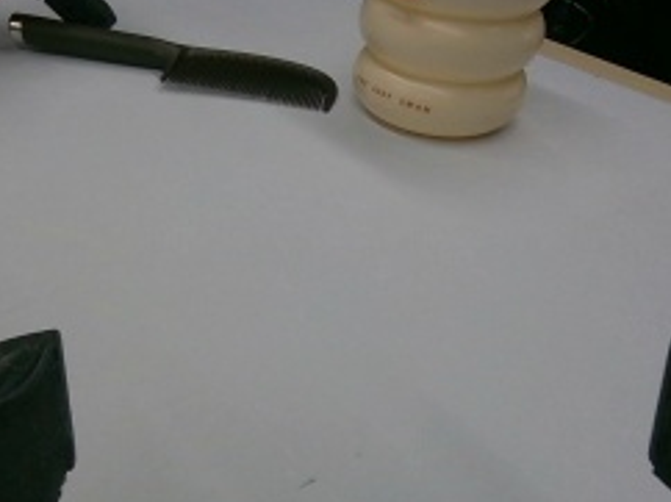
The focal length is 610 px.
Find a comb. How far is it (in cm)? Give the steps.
Position in the image: (248, 73)
Endpoints: (13, 33), (335, 90)
Size in the image = √((335 − 13)² + (90 − 33)²) = 327 px
True size ≈ 21.8 cm
Distance from the camera = focal length × true size / size in the image = 610 × 21.8 / 327 = 40.7 cm
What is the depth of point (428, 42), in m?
0.309
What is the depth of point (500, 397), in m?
0.209
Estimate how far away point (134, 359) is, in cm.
21.3
